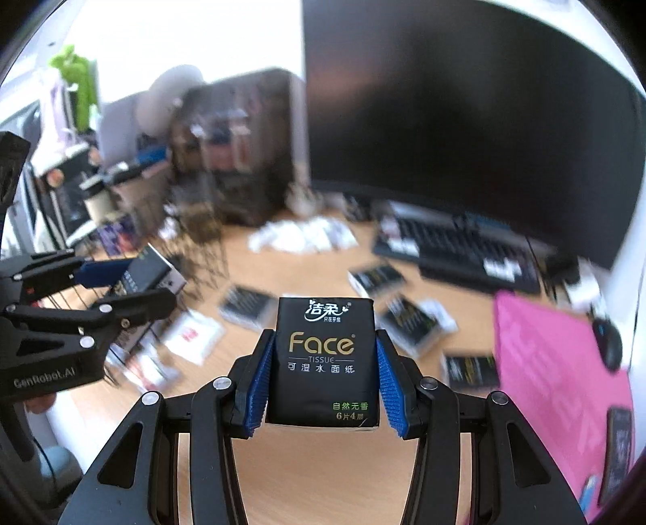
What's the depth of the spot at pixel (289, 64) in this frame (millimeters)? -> 382 mm.
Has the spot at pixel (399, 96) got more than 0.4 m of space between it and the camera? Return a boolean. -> False
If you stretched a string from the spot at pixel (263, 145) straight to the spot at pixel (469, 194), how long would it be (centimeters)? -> 35.8 cm.
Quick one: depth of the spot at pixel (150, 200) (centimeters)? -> 44.8 cm.
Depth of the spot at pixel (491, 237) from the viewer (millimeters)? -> 394 mm.
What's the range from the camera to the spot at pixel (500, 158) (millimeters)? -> 227 mm.
